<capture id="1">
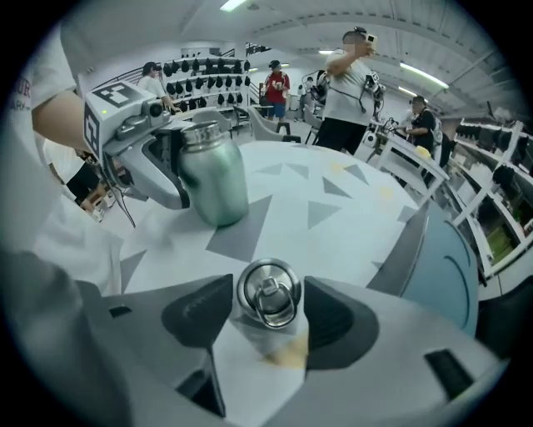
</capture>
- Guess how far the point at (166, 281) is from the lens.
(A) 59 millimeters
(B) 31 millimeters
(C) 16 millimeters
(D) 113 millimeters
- (D)
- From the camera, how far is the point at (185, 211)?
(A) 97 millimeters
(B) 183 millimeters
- (B)
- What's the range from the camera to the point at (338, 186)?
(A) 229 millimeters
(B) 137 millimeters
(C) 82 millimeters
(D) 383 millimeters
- (A)
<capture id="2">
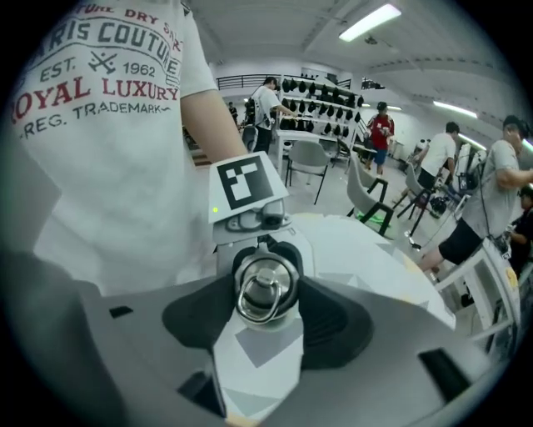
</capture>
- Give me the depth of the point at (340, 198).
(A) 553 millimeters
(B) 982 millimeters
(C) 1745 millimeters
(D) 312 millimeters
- (C)
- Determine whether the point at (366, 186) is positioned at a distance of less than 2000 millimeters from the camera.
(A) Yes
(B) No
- (A)
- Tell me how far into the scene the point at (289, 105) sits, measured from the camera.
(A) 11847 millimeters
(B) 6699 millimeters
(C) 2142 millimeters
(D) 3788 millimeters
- (C)
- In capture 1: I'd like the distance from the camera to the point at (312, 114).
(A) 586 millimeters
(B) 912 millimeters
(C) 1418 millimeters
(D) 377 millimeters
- (C)
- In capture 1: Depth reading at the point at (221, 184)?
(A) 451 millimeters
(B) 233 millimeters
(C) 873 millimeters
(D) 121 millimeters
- (D)
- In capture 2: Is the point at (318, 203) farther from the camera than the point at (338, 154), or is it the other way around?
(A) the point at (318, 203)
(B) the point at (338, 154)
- (B)
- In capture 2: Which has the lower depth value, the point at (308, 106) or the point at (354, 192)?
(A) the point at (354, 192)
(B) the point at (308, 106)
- (A)
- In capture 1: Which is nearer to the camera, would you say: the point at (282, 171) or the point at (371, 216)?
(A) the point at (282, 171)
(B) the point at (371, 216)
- (B)
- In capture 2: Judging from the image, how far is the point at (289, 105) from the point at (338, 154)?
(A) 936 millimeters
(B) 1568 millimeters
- (B)
